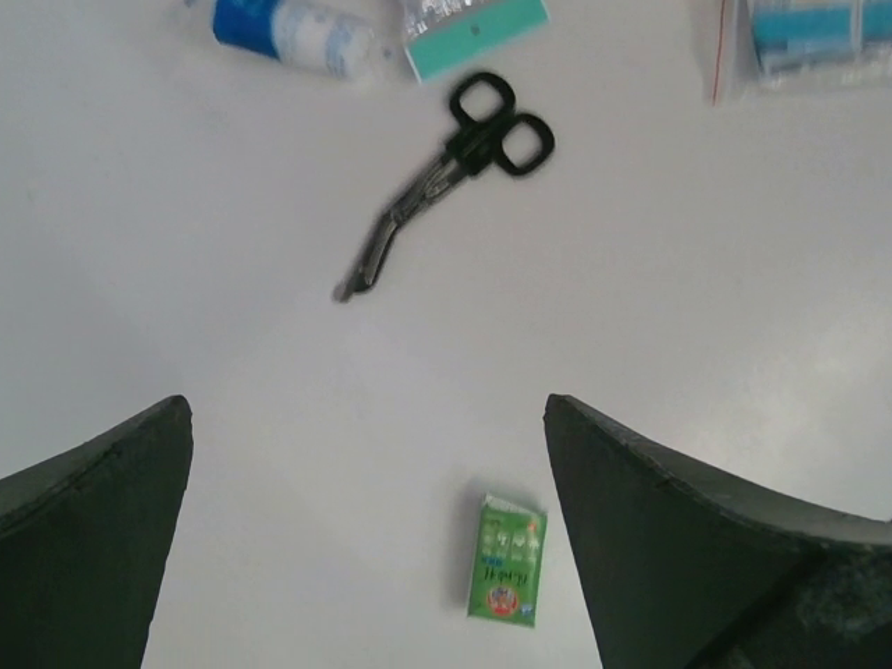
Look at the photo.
Operator: Need to know how long the small green carton at pixel (505,579) is before moving on. I need it in inches. Tell me briefly.
Robot: Around 2.3 inches, longest side.
Operator: Could you estimate how far the small green carton at pixel (505,579) is from the camera in inches? Tell me briefly.
Robot: Depth: 11.7 inches.
Operator: In the real world, how wide is the small green carton at pixel (505,579) in inches? Tell me briefly.
Robot: Best guess: 1.2 inches.
